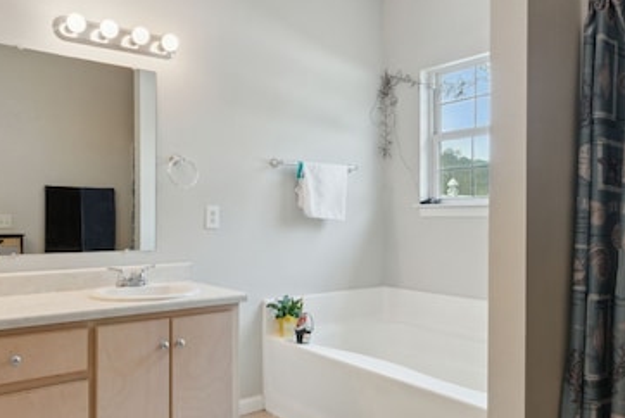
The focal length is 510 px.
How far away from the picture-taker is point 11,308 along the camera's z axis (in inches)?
69.0

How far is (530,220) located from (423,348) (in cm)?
174

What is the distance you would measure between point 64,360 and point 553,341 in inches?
64.8

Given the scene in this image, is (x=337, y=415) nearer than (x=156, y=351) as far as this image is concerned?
No

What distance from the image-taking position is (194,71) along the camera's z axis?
8.72ft

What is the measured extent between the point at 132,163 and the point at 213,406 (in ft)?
3.91

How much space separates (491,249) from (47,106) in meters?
1.92

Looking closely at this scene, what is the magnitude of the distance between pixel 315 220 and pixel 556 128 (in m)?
1.68

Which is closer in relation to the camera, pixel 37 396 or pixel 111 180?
pixel 37 396

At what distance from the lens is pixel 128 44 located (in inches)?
94.7

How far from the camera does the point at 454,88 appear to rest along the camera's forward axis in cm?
331

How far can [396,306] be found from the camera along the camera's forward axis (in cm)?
347

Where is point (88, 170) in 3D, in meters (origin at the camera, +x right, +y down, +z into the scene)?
(-1.05, -0.18, 2.30)

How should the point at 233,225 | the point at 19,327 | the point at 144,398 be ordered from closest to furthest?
the point at 19,327 → the point at 144,398 → the point at 233,225

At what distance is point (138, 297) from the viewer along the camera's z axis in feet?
6.65

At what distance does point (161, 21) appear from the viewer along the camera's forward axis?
2553 mm

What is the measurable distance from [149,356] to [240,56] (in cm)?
171

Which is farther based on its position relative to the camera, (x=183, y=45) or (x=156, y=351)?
(x=183, y=45)

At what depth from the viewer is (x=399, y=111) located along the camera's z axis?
350 cm

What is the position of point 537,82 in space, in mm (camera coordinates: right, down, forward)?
(689, -391, 1672)

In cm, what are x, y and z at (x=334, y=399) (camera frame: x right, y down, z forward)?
(10, 94, 252)

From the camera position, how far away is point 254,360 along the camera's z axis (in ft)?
9.61

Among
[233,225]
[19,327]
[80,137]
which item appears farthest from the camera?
[233,225]
